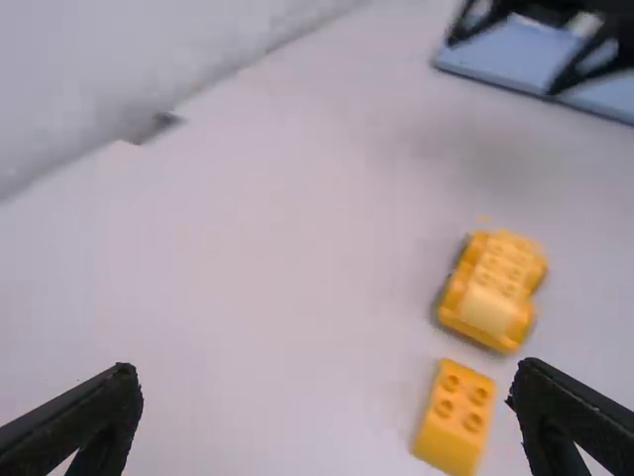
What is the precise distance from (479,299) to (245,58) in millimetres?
491

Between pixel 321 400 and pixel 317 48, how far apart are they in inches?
21.25

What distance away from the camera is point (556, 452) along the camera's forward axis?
8.0cm

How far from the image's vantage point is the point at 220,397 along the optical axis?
231mm

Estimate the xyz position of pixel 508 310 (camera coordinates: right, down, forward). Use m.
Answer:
(0.114, 0.043, 0.240)

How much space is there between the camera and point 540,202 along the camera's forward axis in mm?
374

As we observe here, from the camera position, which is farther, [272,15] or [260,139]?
[272,15]

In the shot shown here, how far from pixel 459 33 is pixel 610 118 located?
0.326 meters

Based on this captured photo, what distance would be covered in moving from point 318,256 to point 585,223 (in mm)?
254

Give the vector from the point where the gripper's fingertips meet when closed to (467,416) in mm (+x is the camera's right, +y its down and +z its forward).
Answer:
(76, 60, 113)

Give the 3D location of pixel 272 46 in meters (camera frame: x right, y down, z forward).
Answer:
(-0.083, -0.307, 0.605)

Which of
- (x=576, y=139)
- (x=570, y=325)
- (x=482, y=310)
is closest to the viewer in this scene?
(x=482, y=310)

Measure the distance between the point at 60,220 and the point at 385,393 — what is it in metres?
0.295

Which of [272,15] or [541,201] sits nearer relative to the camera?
[541,201]

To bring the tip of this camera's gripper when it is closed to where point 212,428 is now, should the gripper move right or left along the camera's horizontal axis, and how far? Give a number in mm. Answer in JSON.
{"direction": "left", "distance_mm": 65}

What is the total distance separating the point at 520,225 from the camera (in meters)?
0.349

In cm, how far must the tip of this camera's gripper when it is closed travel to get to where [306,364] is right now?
16.0

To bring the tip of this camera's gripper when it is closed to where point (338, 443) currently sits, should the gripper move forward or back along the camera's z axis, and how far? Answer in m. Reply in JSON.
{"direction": "forward", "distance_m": 0.122}

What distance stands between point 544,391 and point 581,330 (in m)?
0.243

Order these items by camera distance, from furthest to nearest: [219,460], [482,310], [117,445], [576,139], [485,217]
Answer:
1. [576,139]
2. [485,217]
3. [482,310]
4. [219,460]
5. [117,445]

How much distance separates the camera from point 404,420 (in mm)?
228

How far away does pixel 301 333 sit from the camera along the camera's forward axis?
26.3cm

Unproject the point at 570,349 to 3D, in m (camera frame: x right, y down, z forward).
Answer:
(0.170, 0.075, 0.267)

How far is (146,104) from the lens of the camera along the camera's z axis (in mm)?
447

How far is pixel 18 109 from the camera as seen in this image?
0.338 m

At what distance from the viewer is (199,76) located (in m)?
0.501

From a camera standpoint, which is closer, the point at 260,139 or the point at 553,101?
the point at 260,139
